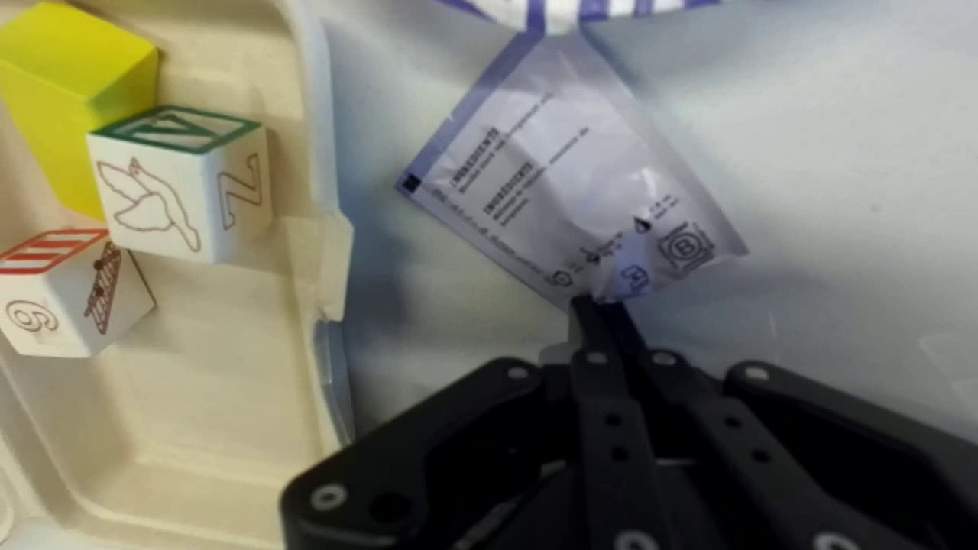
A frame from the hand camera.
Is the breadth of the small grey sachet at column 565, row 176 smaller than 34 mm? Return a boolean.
false

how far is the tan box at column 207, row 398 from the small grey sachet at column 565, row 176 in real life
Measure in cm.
16.9 cm

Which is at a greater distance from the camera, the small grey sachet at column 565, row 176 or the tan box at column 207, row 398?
the tan box

